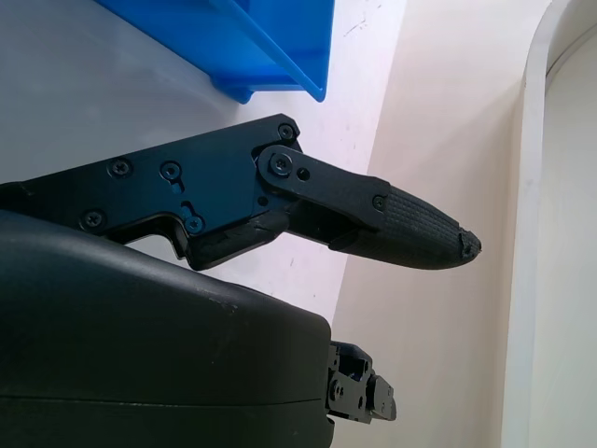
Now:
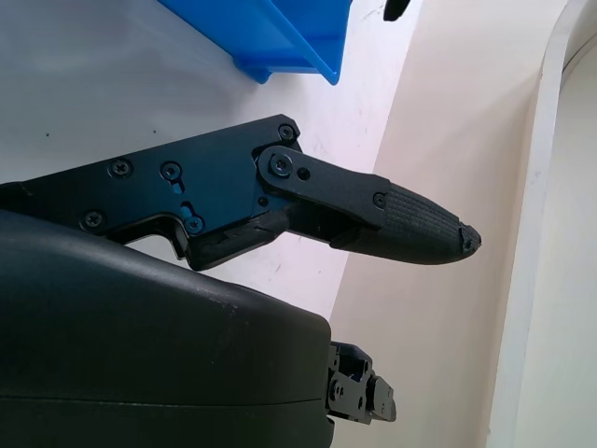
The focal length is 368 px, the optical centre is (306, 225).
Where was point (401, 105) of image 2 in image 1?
[387, 119]
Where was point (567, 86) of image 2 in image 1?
[550, 93]
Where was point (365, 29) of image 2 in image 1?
[347, 44]
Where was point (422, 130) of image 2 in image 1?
[409, 142]
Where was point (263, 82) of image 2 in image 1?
[244, 102]
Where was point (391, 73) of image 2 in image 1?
[376, 87]
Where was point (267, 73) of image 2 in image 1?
[248, 92]
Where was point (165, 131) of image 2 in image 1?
hidden
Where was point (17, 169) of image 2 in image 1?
out of view
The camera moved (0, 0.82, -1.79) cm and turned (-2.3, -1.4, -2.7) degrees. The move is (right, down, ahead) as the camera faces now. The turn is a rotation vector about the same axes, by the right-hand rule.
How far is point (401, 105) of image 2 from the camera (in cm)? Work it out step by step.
Same point in image 1: (387, 119)
Lens distortion: small
Corrected for the turn = (387, 119) rotated by (2.3, 1.4, 2.7) degrees = (403, 106)
Shift in x = 403 - 401 = 2 px, too small to triangulate
Estimated depth ≈ 77.9 cm
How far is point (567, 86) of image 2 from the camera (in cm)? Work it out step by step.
Same point in image 1: (550, 93)
Lens distortion: small
Corrected for the turn = (550, 93) rotated by (2.3, 1.4, 2.7) degrees = (574, 86)
Shift in x = 574 - 567 = 7 px, too small to triangulate
Estimated depth ≈ 71.0 cm
